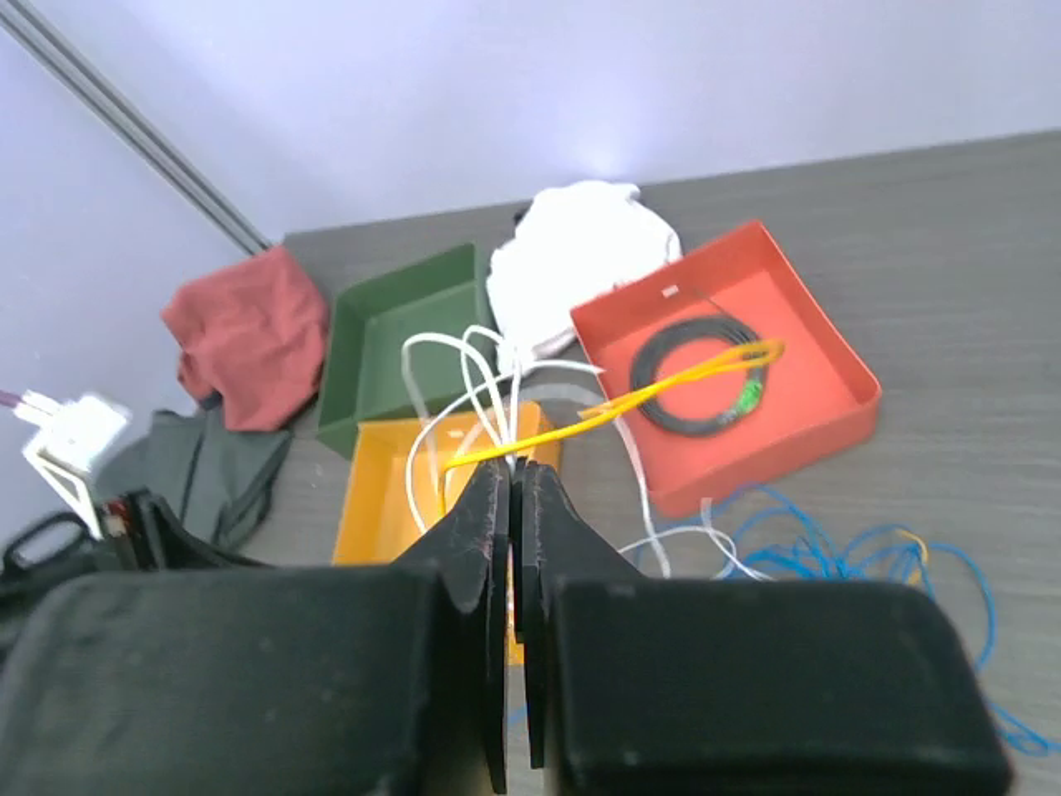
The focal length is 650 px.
the dark red cloth at x=249, y=324 - width - 17.8 cm
the green tray at x=436, y=294 / the white cloth at x=587, y=239 distance - 21.1 cm
estimated depth of the white cloth at x=587, y=239 - 62.1 cm
